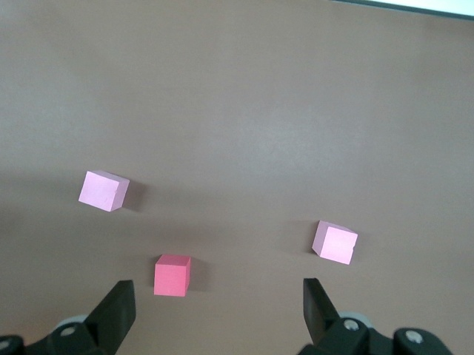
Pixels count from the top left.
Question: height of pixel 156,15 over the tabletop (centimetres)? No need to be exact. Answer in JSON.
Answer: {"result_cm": 0}

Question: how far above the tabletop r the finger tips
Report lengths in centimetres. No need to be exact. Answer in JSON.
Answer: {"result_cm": 43}

